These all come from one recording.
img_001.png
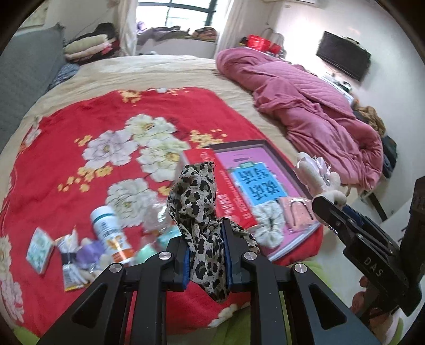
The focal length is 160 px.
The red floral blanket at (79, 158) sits 13 inches from the camera.
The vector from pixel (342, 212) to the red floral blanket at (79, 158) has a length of 20 inches.
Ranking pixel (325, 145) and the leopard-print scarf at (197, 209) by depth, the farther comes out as pixel (325, 145).
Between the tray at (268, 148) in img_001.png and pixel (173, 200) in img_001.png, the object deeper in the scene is the tray at (268, 148) in img_001.png.
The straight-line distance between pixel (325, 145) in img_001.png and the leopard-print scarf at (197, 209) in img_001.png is 24 inches.
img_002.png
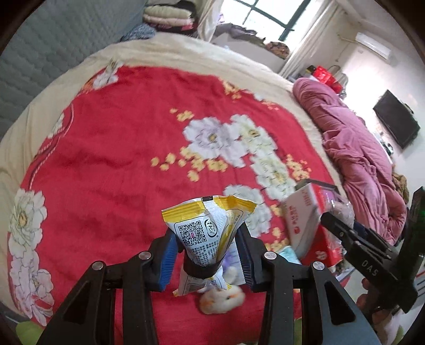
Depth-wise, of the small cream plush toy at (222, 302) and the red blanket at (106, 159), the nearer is the small cream plush toy.
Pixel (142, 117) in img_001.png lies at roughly 19 inches from the camera.
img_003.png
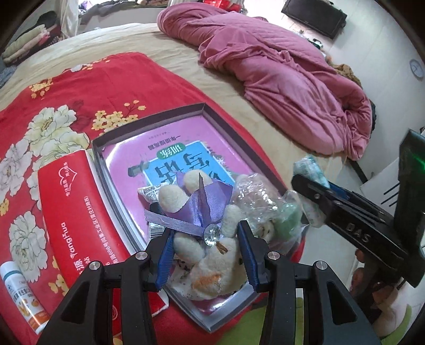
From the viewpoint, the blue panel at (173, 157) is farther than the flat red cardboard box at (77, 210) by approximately 6 inches.
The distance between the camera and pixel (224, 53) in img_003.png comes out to 15 inches.
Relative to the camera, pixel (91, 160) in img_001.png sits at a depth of 13 inches.
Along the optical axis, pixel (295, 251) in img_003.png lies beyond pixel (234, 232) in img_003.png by 3 inches.
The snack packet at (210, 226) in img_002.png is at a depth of 4 inches.
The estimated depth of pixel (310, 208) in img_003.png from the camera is 5 inches.
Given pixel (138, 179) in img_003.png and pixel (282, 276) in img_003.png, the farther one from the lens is pixel (138, 179) in img_003.png.
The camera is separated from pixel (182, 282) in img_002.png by 5 inches.
